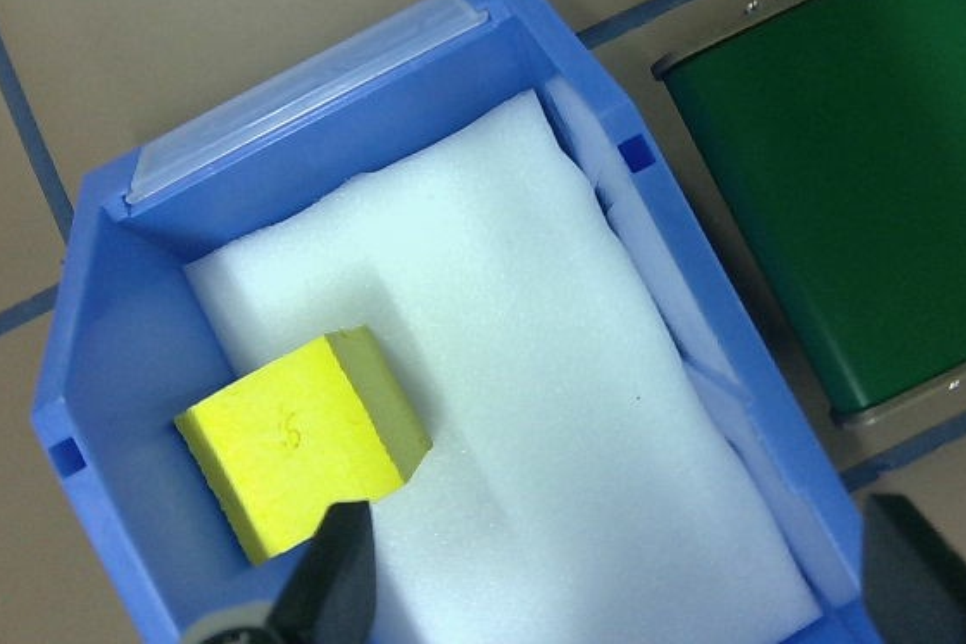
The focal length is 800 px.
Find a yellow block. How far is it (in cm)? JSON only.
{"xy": [316, 429], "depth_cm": 28.0}
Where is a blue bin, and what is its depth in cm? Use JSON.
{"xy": [133, 349], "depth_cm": 28.1}
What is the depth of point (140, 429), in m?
0.264
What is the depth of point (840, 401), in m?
0.303
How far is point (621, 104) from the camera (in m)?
0.236
